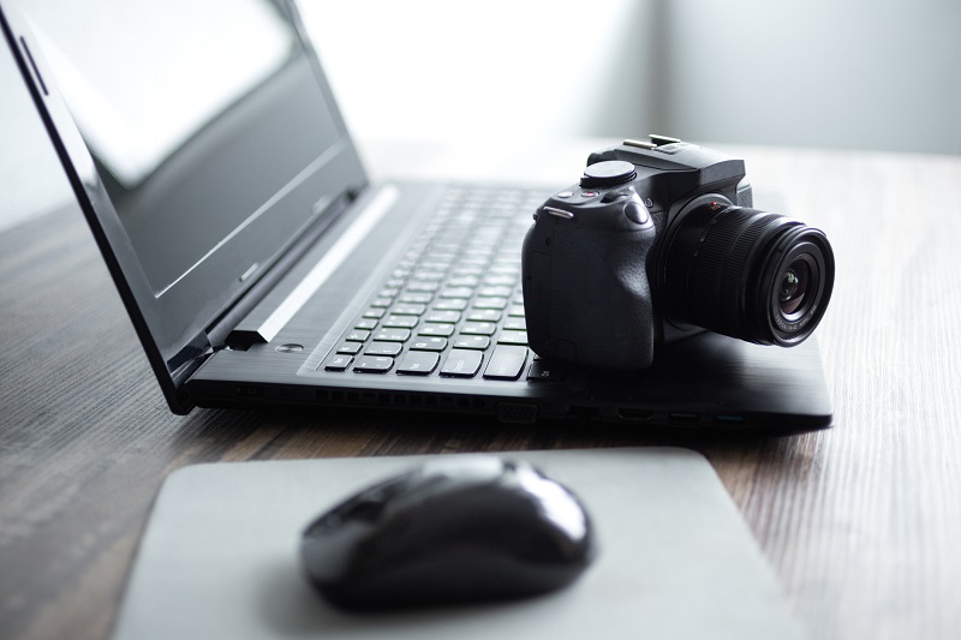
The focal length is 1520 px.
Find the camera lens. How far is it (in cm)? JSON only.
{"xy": [746, 273], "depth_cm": 66.4}
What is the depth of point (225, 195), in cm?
78.5
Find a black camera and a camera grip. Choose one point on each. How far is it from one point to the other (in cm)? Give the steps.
Black camera: at (667, 258), depth ≈ 69.6 cm
Camera grip: at (589, 294), depth ≈ 67.1 cm
Offset across the image ≈ 4.1 cm
Depth offset = 69.6 - 67.1 = 2.5 cm
Distance = √(offset across the image² + depth offset²) = √(4.1² + 2.5²) = 4.8 cm
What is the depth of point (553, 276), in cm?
67.6
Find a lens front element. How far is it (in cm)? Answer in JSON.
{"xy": [794, 286], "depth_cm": 68.7}
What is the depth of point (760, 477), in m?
0.63
